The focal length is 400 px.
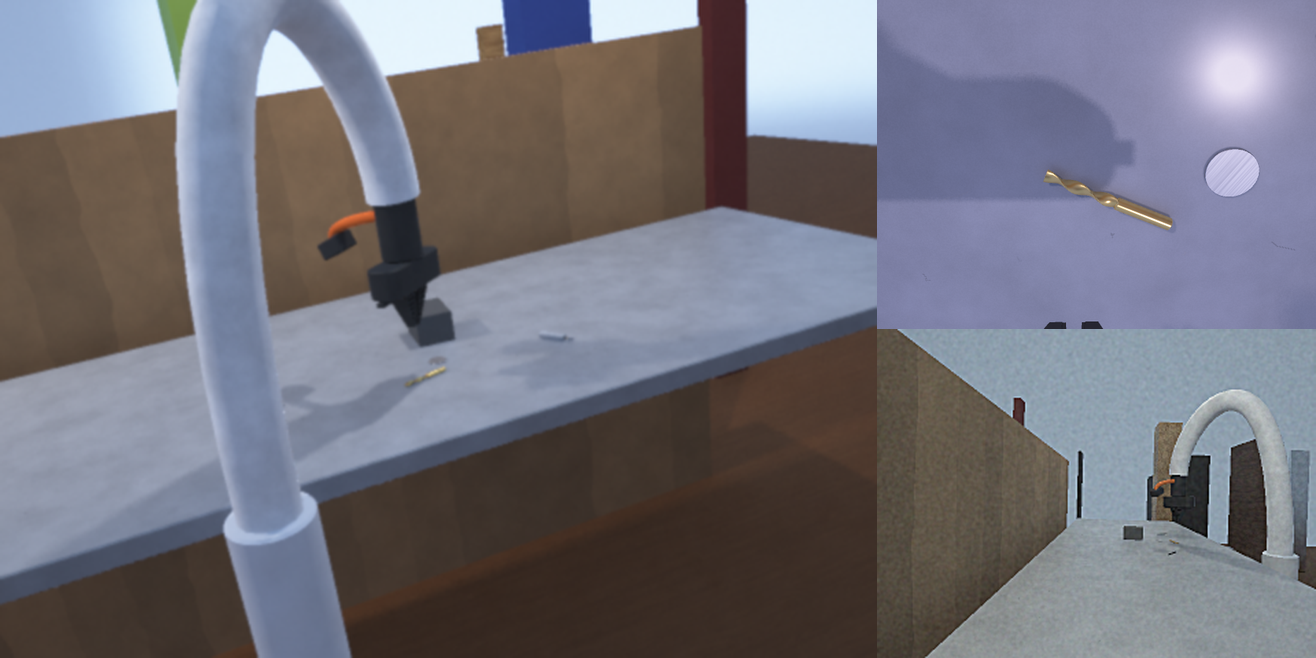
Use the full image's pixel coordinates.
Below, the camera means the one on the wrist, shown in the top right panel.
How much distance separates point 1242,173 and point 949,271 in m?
0.161

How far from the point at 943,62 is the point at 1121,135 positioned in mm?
83

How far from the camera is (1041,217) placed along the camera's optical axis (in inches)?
8.07

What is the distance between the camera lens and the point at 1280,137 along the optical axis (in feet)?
0.601

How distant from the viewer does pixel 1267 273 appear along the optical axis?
8.51 inches

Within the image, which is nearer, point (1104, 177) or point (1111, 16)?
point (1111, 16)

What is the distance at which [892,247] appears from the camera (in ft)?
0.706

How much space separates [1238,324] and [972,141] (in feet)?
0.585

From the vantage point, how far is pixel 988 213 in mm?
205

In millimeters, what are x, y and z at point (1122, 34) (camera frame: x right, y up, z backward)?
(11, 54, -166)

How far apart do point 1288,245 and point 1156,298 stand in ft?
0.248

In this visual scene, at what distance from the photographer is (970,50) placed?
17.0 cm

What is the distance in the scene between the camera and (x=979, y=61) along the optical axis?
172mm

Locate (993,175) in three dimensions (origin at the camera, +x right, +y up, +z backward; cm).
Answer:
(-5.0, -0.5, -19.5)

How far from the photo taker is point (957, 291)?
22.7 cm

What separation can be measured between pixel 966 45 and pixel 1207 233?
0.144 metres

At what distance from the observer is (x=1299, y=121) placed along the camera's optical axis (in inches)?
7.07

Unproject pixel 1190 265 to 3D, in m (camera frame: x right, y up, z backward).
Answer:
(0.050, -0.054, -0.215)

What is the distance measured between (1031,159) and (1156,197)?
0.208ft
